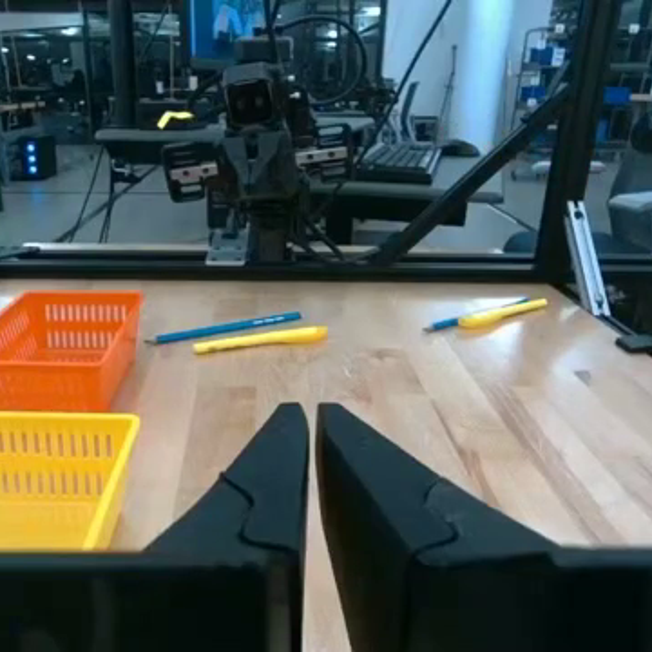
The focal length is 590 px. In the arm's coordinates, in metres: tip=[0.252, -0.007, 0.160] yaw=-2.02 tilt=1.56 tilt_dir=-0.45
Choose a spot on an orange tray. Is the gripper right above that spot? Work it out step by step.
Orange tray: pixel (35, 370)
Spot straight below the gripper: below the image
Offset right in the image ≈ -0.166 m
Offset up in the image ≈ 0.274 m
Image right, in the arm's axes = (cos(yaw), sin(yaw)) = (cos(-2.02), sin(-2.02)) = (-0.434, -0.901)
Image up, in the arm's axes = (-sin(yaw), cos(yaw)) = (0.901, -0.434)
Move = offset right · image right + offset up · image up = -0.166 · (-0.434, -0.901) + 0.274 · (0.901, -0.434) = (0.319, 0.031) m
New position = tip + move = (0.252, -0.007) + (0.319, 0.031) = (0.571, 0.024) m
Length of the move = √(0.319² + 0.031²) = 0.321 m
Lined up (within 0.02 m)? 0.321 ≥ 0.02, so no
